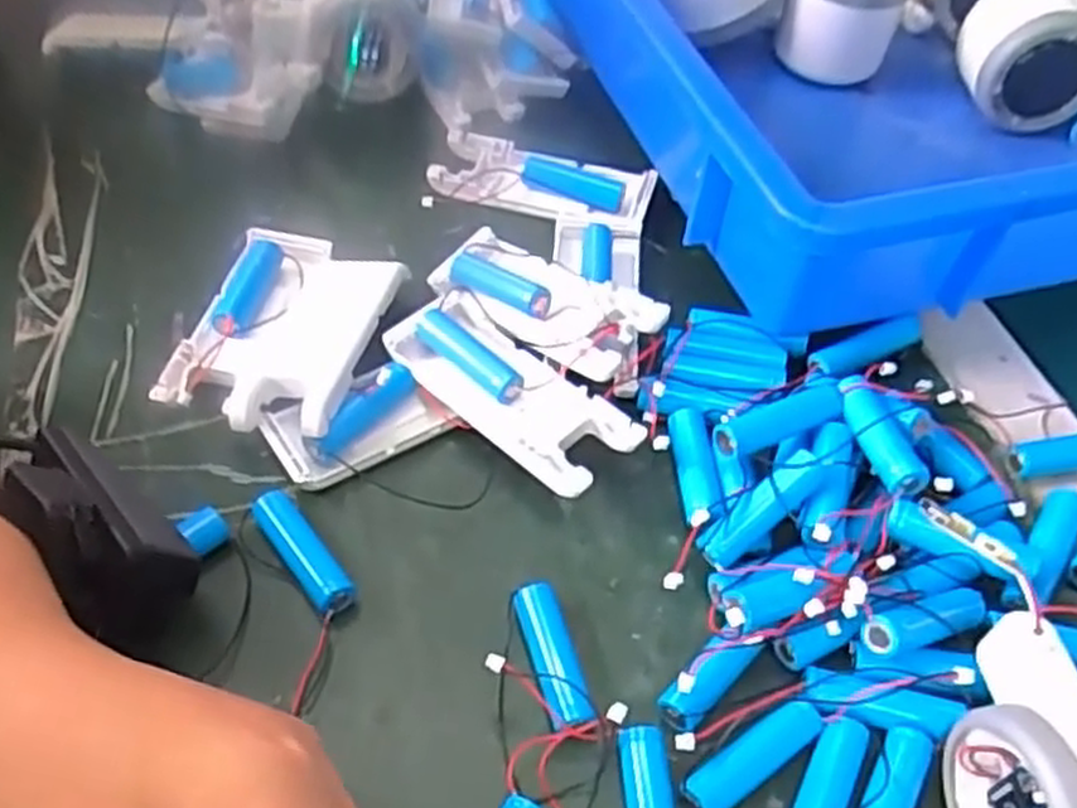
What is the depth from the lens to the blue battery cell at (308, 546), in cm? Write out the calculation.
Opposite edges: (262, 494), (345, 612)
Real span across the line of sight ≈ 5.1 cm
Span in pixels = √((345 − 262)² + (612 − 494)²) = 144 px
Focal length ≈ 950 px
Depth = focal length × real span / span in pixels = 950 × 5.1 / 144 = 33.6 cm
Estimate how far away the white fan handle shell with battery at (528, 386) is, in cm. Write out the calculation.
Opposite edges: (386, 331), (591, 485)
Real span across the line of sight ≈ 9.9 cm
Span in pixels = √((591 − 386)² + (485 − 331)²) = 256 px
Depth = focal length × real span / span in pixels = 950 × 9.9 / 256 = 36.7 cm
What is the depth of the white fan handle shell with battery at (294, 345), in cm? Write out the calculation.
Opposite edges: (325, 241), (230, 425)
Real span across the line of sight ≈ 8.5 cm
Span in pixels = √((325 − 230)² + (425 − 241)²) = 207 px
Depth = focal length × real span / span in pixels = 950 × 8.5 / 207 = 39.0 cm
